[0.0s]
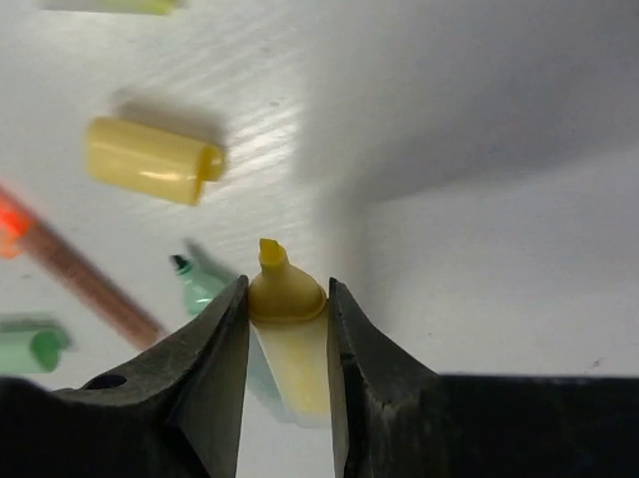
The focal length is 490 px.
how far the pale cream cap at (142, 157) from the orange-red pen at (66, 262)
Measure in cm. 8.2 centimetres.
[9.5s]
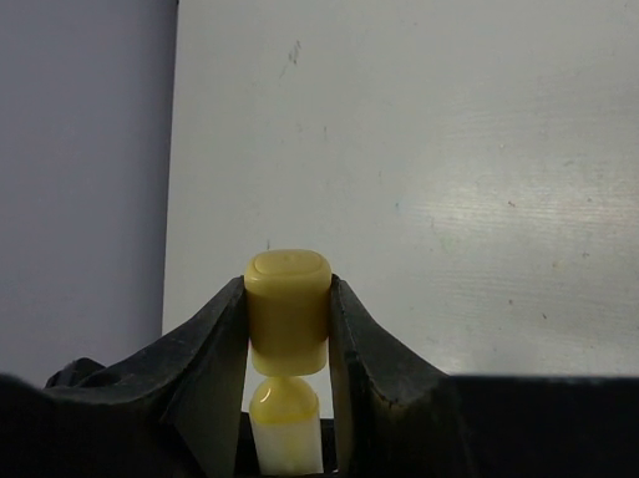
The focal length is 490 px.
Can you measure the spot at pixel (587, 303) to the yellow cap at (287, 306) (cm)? 28.7 centimetres.
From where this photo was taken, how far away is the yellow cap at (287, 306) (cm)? 13.6 centimetres.
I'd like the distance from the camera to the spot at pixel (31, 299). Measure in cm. 62.0 centimetres.
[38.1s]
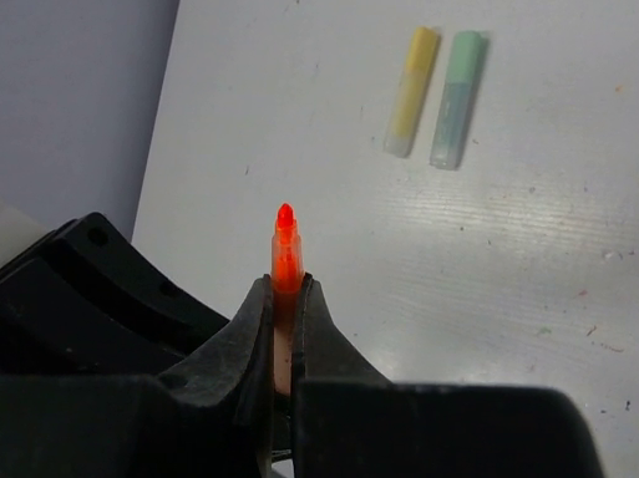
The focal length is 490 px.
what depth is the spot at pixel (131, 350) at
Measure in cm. 16.2 centimetres.
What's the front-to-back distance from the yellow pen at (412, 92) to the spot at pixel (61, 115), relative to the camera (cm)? 21.8 centimetres.
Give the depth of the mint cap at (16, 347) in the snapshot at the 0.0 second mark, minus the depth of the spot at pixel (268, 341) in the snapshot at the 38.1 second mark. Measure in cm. 13.5 centimetres.
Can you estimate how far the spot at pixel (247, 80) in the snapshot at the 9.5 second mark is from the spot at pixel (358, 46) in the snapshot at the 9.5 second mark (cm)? 16.9 centimetres.
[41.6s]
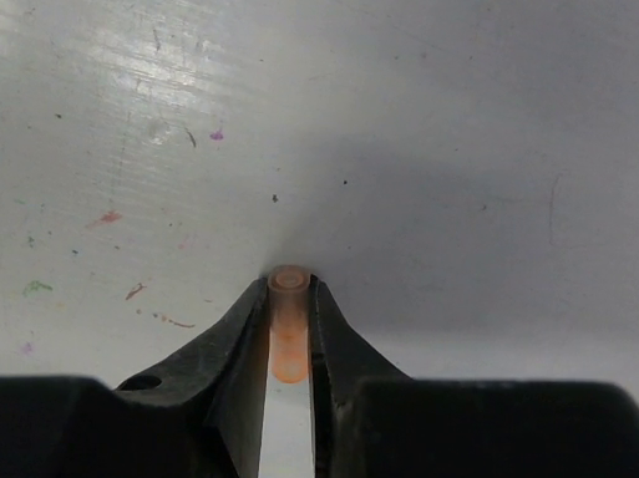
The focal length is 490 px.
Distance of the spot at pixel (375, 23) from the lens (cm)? 10.8 centimetres.
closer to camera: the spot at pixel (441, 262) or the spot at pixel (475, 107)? The spot at pixel (475, 107).
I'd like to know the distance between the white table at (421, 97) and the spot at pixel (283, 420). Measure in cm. 12.9 centimetres.
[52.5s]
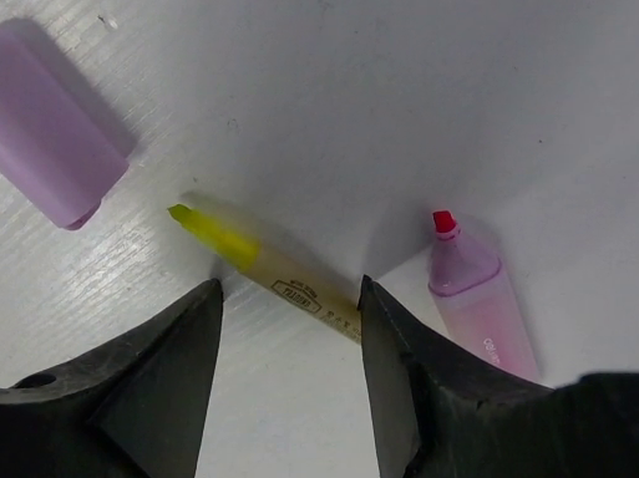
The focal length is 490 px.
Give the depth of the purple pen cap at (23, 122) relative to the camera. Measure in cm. 9.9 centimetres.
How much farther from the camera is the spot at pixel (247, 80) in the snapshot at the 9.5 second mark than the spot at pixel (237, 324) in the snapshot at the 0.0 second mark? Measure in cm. 48.0 centimetres.
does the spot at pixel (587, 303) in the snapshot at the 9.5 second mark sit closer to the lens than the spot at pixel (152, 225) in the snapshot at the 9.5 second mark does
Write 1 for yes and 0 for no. 1
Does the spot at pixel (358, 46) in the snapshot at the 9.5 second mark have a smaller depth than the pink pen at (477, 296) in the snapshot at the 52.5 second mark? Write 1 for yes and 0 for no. 0
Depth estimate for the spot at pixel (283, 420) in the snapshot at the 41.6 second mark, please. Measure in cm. 18.5 centimetres.
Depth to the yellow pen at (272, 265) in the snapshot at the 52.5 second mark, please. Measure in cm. 14.1 centimetres.
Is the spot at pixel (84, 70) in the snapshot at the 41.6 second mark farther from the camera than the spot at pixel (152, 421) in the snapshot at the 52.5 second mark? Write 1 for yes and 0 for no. 1
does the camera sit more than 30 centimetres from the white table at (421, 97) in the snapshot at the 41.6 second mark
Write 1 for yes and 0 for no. 0
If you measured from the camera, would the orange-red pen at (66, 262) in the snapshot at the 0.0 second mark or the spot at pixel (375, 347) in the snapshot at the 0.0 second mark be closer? The spot at pixel (375, 347) in the snapshot at the 0.0 second mark.
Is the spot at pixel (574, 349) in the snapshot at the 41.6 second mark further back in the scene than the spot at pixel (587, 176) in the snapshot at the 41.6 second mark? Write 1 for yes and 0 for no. 1
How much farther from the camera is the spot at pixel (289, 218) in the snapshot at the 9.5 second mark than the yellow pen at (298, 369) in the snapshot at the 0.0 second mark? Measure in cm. 38.3 centimetres.
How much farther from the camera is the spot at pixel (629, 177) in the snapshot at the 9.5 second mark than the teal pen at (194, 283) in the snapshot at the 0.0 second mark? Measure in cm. 13.1 centimetres.
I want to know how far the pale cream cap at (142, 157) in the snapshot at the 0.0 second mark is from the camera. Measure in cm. 15.6 centimetres.
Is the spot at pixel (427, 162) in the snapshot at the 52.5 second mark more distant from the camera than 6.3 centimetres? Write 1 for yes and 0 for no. 1
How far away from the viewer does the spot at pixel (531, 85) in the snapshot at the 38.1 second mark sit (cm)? 39.6 centimetres.
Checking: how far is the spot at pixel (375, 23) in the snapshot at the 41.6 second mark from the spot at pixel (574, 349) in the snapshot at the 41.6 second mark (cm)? 12.1 centimetres.
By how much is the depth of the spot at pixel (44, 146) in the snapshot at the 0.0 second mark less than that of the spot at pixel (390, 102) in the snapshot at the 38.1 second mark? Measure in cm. 29.6 centimetres.
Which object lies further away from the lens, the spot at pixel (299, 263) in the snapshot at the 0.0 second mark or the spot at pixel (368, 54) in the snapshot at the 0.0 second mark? The spot at pixel (299, 263) in the snapshot at the 0.0 second mark.
